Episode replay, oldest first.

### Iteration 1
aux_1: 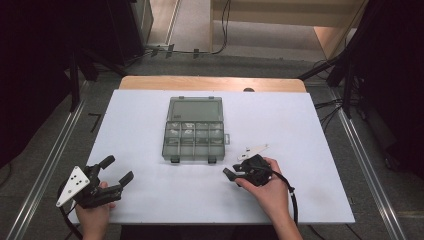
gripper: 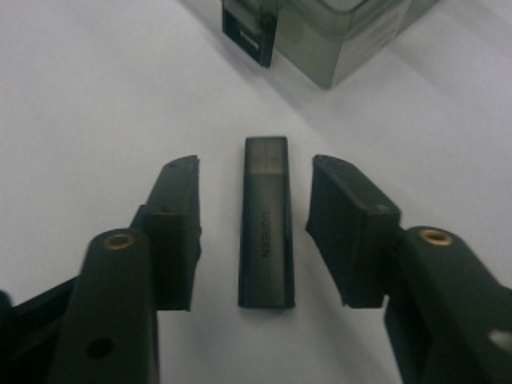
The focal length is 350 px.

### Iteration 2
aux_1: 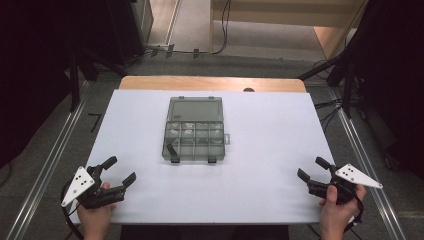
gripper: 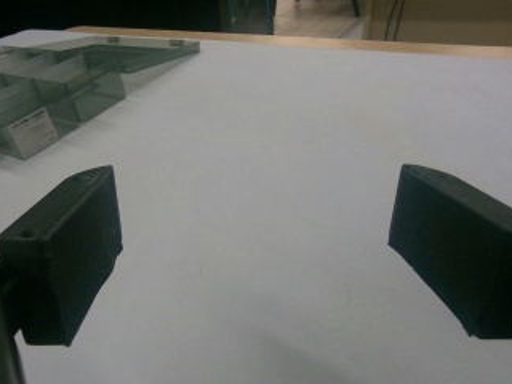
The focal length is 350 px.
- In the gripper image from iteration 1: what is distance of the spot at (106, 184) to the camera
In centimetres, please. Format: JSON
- {"answer_cm": 13.5}
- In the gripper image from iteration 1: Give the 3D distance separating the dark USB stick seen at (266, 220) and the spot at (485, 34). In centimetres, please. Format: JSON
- {"answer_cm": 11.9}
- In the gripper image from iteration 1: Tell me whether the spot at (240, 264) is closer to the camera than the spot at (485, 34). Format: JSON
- {"answer": true}
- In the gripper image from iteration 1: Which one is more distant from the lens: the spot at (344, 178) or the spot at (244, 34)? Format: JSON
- {"answer": "spot at (244, 34)"}
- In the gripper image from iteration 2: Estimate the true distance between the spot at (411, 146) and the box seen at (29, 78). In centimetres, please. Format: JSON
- {"answer_cm": 32.4}
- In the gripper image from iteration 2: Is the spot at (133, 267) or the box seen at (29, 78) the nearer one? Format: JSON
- {"answer": "spot at (133, 267)"}
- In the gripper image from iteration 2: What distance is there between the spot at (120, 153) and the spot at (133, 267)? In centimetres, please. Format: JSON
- {"answer_cm": 12.3}
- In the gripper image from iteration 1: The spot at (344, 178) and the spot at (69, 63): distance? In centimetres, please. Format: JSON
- {"answer_cm": 14.0}
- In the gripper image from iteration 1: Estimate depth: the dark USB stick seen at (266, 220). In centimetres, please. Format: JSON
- {"answer_cm": 11.9}
